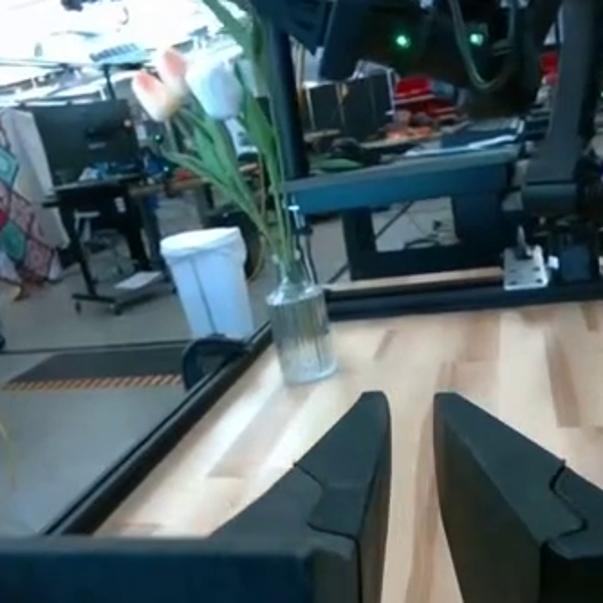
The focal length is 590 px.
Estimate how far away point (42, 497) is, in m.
2.06
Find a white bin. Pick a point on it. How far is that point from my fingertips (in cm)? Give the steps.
Where the fingertips would meet: pixel (413, 416), depth: about 11.0 cm
White bin: pixel (203, 253), depth: about 311.5 cm
Ahead = object depth - fingertip depth = 311.5 - 11.0 = 300.5 cm
Right of the fingertips: about -84.1 cm
Down from the fingertips: about -34.1 cm
Straight-line distance = sqrt(ahead^2 + right^2 + down^2) = sqrt(300.5^2 + (-84.1)^2 + (-34.1)^2) = 313.9 cm
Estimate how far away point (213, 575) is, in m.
0.04
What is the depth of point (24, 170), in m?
5.13
